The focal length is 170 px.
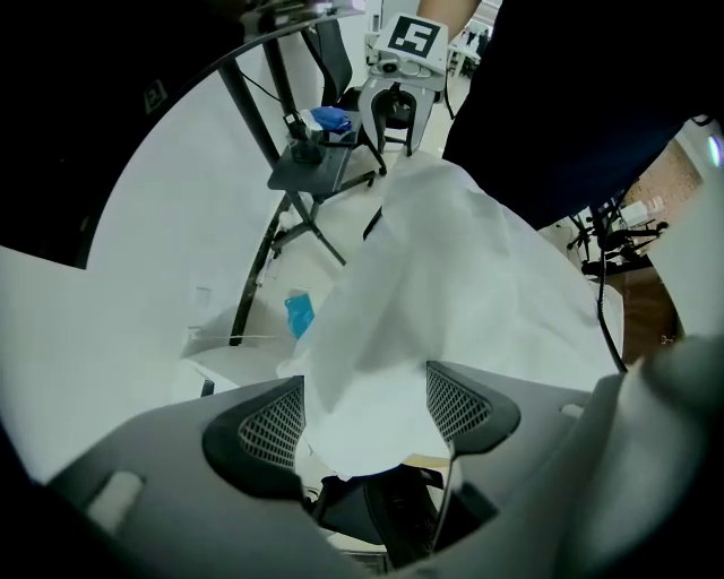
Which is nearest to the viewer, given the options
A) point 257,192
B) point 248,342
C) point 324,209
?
point 257,192

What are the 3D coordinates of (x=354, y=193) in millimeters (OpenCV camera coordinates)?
(-74, -635, 1119)

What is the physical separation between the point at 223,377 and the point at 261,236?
0.78 m

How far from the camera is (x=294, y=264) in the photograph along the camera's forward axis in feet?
3.34

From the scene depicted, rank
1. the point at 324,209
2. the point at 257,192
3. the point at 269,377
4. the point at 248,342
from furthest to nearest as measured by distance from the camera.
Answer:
the point at 324,209 > the point at 248,342 > the point at 257,192 > the point at 269,377

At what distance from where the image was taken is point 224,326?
0.77 metres

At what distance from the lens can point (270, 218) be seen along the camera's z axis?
37.37 inches

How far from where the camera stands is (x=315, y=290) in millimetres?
1000

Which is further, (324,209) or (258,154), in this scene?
(324,209)

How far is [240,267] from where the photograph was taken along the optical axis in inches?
31.97

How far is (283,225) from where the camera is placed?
3.105ft

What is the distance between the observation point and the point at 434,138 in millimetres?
1165

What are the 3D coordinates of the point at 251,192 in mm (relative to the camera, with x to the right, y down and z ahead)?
(-590, -476, 732)

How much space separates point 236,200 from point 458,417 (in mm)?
999

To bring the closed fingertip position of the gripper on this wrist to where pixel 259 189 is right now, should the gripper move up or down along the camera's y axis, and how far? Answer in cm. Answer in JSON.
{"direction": "up", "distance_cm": 57.1}

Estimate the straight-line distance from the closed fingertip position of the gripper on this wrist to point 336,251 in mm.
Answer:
907

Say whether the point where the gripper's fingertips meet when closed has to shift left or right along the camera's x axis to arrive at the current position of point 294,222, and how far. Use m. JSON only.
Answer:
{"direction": "left", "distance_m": 0.436}

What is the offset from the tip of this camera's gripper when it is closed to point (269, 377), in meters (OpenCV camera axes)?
(-0.427, 0.357, 0.531)

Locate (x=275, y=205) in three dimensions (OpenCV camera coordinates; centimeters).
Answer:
(-56.4, -49.8, 94.9)

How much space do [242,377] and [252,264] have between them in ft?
2.11

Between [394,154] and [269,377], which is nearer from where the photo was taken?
[269,377]

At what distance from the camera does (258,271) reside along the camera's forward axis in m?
0.96

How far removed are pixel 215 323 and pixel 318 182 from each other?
842 mm

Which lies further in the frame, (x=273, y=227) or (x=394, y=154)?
(x=394, y=154)

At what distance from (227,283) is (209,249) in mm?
215

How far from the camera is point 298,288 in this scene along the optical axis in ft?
3.26

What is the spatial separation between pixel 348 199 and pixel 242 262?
2.584 ft
